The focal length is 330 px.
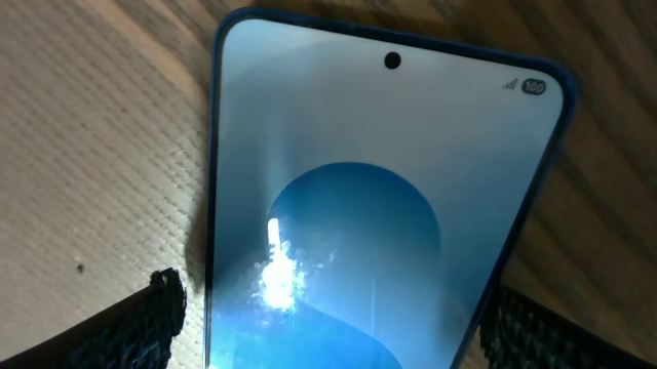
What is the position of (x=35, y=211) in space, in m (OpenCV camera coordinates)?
(-0.093, 0.008, 0.103)

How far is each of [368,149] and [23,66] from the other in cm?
9.3

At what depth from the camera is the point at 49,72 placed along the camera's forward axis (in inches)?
3.42

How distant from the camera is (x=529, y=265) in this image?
0.094 metres

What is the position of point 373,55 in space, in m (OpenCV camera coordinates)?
(0.009, -0.028, 0.073)

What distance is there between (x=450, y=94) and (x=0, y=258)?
0.493 feet

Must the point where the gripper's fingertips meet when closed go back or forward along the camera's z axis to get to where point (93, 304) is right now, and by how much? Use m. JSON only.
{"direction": "forward", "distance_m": 0.020}

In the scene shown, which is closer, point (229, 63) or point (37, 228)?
point (229, 63)

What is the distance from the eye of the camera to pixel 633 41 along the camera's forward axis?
7.2 centimetres

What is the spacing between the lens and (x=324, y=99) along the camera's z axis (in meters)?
0.077

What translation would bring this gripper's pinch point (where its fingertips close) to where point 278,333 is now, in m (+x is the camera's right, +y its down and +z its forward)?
(-0.015, 0.011, 0.004)

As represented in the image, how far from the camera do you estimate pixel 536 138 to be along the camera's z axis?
0.076 m

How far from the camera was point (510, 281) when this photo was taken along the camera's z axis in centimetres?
9.6

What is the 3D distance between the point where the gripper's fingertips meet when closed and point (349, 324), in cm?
0.9

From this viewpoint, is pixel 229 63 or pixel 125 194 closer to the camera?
pixel 229 63

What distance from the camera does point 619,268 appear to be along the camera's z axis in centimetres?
9.1

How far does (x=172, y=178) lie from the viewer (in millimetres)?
95

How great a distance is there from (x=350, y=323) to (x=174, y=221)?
0.198 feet

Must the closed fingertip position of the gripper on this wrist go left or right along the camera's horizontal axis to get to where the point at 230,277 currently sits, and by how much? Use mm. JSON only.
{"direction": "left", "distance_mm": 28}

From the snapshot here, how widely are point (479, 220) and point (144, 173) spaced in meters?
0.093

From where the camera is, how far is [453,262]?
0.088 m

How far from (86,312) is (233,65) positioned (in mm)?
105

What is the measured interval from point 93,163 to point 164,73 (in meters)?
0.036

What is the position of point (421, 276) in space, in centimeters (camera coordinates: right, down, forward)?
(2.4, 2.5, 9.0)
